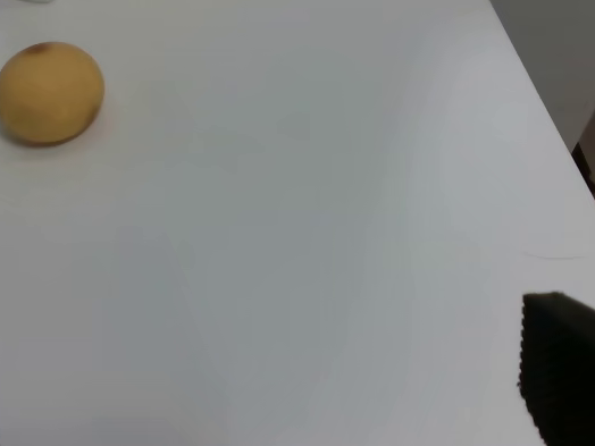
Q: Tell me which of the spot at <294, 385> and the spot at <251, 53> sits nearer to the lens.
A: spot at <294, 385>
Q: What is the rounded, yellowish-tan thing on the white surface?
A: It is a smooth, rounded object that looks like a potato or a piece of fruit, though its exact identity is unclear.
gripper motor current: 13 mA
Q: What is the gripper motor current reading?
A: The gripper motor current is 13 mA.
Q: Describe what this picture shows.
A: A mostly empty white surface has a rounded tan object near its top left corner, with a dark gripper part reaching in at the lower right.
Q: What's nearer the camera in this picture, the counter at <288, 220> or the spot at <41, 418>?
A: spot at <41, 418>
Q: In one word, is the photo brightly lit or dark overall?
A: Bright
